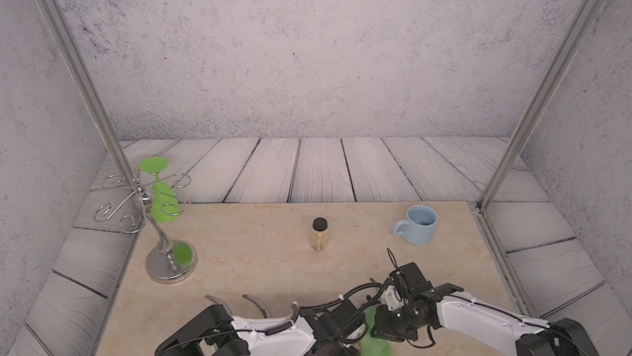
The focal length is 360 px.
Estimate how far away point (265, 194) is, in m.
1.25
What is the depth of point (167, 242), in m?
0.99
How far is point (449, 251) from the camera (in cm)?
112.0
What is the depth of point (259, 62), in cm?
91.3
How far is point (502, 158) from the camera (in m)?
1.12
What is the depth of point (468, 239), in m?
1.15
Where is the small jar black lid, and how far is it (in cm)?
(319, 230), 105.4 cm
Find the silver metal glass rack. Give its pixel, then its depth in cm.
(171, 262), 107.6 cm
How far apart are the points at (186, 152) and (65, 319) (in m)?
0.56
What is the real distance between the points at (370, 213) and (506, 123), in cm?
46.8
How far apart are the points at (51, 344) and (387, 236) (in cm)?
93.4
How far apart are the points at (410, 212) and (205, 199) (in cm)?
68.9
